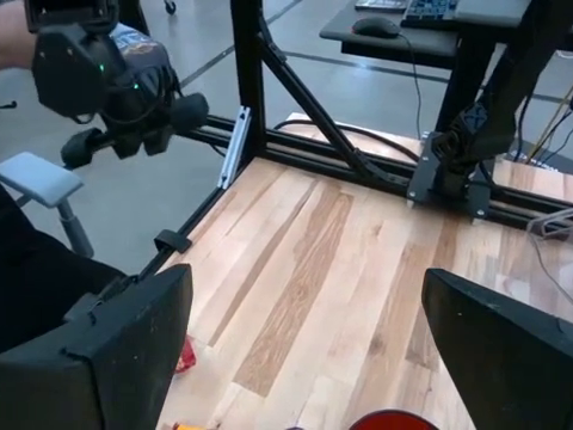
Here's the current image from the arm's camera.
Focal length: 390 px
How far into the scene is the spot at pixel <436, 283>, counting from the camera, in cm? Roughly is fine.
The camera is 10 cm from the spot at pixel <436, 283>.
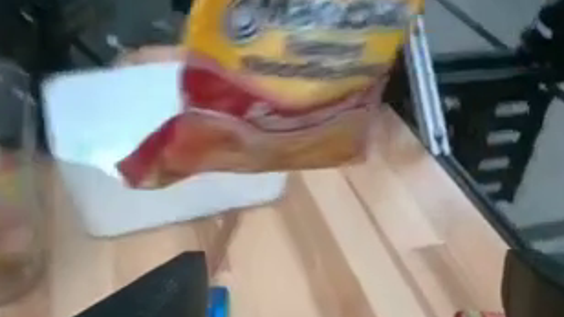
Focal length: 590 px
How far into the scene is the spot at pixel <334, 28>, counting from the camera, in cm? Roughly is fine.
The camera is 25 cm from the spot at pixel <334, 28>.
